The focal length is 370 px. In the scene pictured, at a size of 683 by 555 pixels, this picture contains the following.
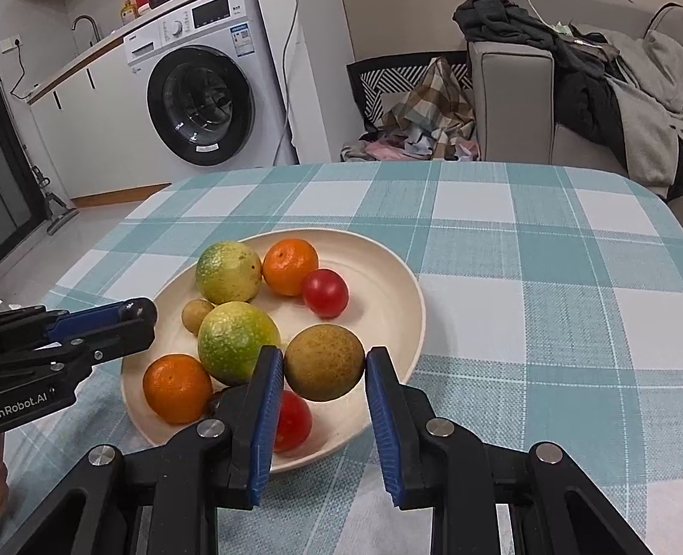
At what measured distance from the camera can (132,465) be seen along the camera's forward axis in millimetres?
68

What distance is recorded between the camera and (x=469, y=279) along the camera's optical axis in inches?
9.89

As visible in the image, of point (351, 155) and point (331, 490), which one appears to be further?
point (351, 155)

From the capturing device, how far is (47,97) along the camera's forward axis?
1.390 meters

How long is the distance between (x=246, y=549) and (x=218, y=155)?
4.260ft

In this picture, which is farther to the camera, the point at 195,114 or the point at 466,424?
the point at 195,114

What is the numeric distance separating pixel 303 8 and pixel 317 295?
1.115 meters

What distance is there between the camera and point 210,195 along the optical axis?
0.456m

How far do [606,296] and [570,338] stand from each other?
0.054 metres

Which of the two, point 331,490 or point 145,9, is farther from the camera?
point 145,9

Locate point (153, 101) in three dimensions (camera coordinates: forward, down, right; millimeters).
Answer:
(1142, -673, -710)

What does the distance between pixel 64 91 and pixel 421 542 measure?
2.229 meters

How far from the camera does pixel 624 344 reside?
0.177m

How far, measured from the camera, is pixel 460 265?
265mm

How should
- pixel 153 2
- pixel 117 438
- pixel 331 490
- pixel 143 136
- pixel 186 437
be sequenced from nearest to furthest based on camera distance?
pixel 186 437, pixel 331 490, pixel 117 438, pixel 153 2, pixel 143 136

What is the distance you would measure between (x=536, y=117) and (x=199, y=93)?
1270 millimetres

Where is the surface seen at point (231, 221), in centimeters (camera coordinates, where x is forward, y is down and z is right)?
(38.5, -6.1, -12.0)

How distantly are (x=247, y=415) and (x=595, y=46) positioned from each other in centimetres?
116.1

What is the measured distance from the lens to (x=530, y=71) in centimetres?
65.8

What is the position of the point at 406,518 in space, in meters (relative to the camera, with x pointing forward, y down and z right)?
(0.139, 0.110, 0.031)

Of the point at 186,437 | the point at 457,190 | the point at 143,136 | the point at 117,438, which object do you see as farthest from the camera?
the point at 143,136

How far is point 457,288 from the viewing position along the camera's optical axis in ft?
0.809

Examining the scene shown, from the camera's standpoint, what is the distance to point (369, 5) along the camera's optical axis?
1233mm
